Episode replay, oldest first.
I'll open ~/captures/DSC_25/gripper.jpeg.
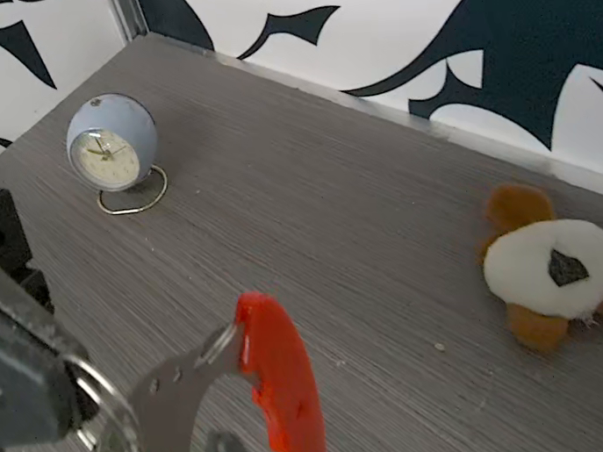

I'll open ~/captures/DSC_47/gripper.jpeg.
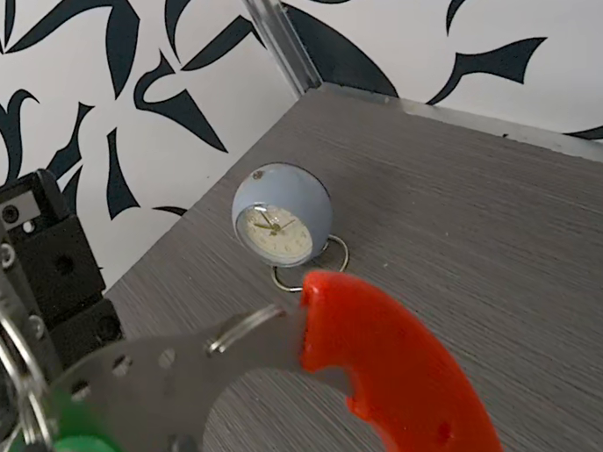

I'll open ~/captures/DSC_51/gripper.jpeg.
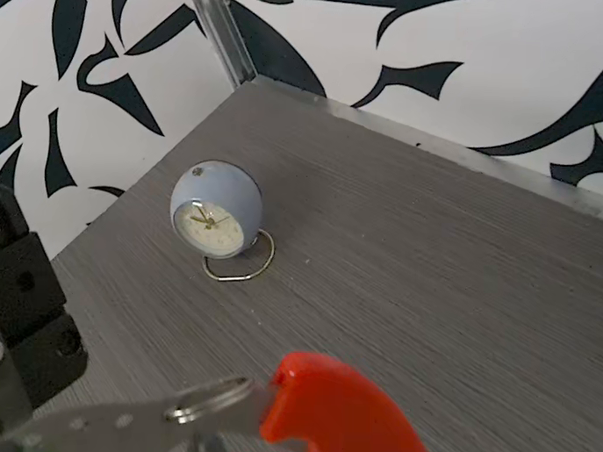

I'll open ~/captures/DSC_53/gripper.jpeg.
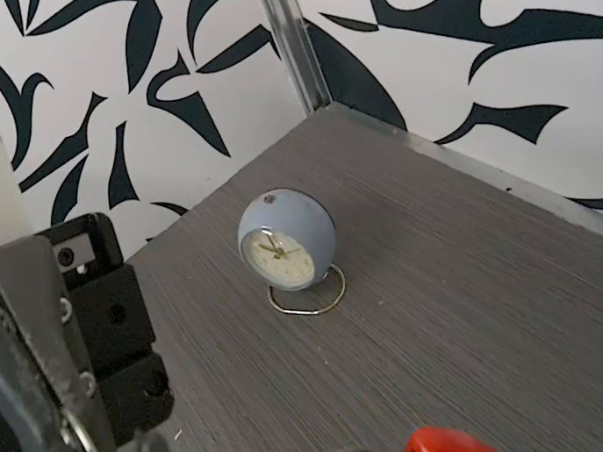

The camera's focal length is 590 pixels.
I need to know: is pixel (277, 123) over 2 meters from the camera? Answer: no
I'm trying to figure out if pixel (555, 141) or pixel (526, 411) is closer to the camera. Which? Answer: pixel (526, 411)
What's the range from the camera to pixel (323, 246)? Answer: 0.581 meters
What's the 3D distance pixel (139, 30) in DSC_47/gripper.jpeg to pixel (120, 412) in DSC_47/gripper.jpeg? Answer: 0.682 meters
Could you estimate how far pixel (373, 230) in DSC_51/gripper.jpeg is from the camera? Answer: 0.602 meters
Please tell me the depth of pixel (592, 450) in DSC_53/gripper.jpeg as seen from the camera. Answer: 0.482 meters
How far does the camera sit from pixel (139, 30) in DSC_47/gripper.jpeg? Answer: 0.711 meters
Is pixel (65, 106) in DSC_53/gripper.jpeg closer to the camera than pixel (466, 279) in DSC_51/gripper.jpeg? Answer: no
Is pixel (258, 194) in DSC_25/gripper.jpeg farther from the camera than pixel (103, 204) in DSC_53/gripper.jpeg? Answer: no
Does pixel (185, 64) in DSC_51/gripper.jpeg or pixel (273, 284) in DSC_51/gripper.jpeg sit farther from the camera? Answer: pixel (185, 64) in DSC_51/gripper.jpeg
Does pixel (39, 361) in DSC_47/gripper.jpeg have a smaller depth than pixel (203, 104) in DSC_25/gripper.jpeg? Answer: yes
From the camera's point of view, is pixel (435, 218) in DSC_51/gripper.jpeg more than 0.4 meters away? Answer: yes
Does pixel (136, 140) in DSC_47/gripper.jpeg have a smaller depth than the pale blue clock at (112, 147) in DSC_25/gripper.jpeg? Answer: no
